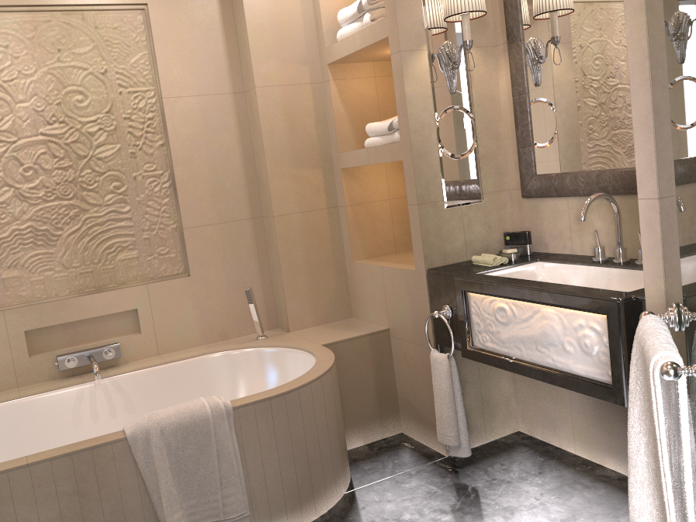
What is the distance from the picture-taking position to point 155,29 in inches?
129

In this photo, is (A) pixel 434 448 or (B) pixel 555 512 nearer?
(B) pixel 555 512

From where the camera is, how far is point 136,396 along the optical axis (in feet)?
10.3

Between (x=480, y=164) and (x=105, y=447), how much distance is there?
1.92 metres

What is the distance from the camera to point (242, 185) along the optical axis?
3.52 metres

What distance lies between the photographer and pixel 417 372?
10.5ft

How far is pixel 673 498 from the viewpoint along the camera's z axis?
1.30m

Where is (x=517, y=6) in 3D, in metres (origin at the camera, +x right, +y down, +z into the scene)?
(0.70, -1.06, 2.87)

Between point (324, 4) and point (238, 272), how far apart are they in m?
1.42

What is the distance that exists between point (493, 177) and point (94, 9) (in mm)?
1992

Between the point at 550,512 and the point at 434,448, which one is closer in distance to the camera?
the point at 550,512

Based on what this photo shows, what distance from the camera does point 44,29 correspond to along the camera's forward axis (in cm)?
308

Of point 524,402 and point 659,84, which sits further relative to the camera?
point 524,402

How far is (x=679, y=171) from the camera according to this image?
1.58m

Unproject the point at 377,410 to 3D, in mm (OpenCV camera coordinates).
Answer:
(143, 728, 3351)

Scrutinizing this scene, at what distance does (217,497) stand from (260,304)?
135 cm

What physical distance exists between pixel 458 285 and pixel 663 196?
1.13 m

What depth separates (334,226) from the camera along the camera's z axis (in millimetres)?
3608

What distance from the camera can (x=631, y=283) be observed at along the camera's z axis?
2.46 metres

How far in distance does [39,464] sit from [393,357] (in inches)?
66.9

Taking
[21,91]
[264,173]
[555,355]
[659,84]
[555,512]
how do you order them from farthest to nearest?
[264,173], [21,91], [555,512], [555,355], [659,84]

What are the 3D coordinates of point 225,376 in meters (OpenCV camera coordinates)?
(-0.59, 0.56, 3.32)

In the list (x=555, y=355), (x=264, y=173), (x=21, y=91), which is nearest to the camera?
(x=555, y=355)
